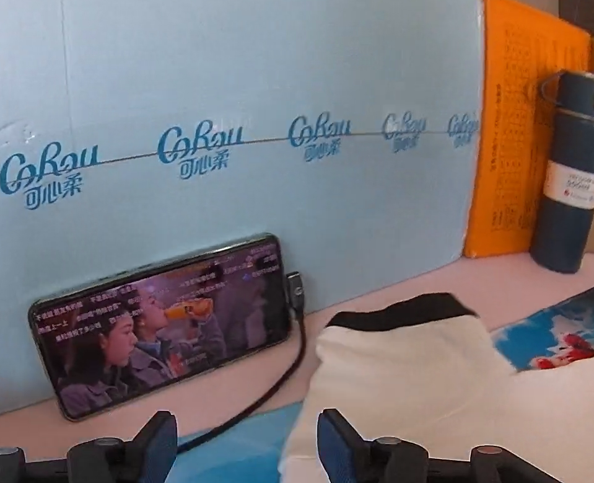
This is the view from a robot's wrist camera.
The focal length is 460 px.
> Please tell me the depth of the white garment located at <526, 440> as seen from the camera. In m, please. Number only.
0.211
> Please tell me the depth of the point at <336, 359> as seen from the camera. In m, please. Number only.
0.266
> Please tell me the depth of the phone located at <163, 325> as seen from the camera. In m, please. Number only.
0.256
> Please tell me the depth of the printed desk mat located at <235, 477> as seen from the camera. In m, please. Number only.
0.198
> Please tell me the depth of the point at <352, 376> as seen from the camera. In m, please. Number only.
0.259
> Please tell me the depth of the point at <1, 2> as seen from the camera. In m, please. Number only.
0.166
